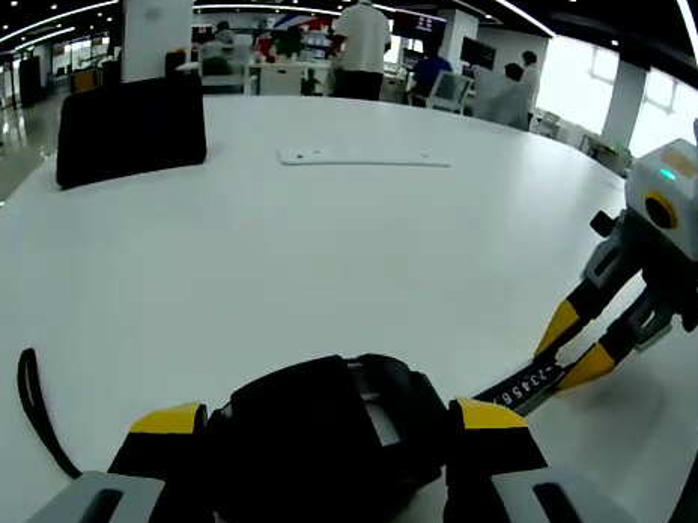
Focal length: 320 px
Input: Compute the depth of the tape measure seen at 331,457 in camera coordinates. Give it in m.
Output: 0.068 m
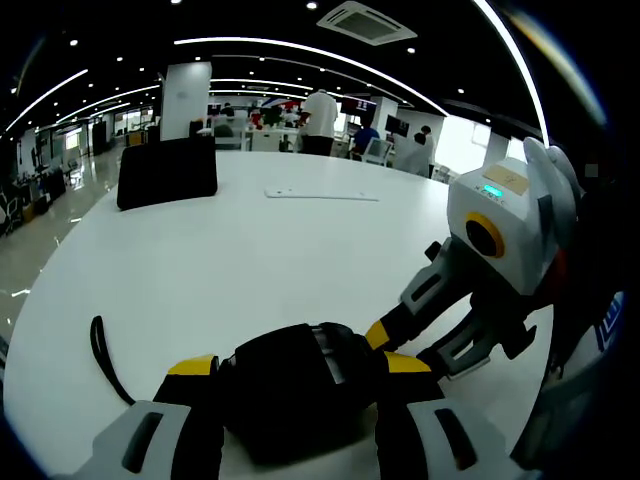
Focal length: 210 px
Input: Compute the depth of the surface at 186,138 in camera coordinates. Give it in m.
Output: 0.358 m
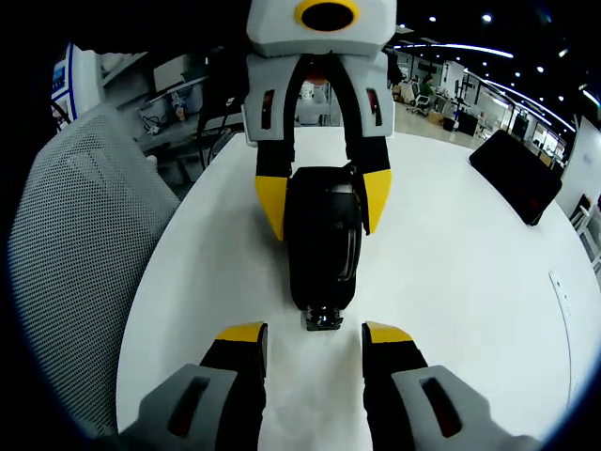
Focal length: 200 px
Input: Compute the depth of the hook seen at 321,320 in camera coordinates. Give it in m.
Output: 0.124 m
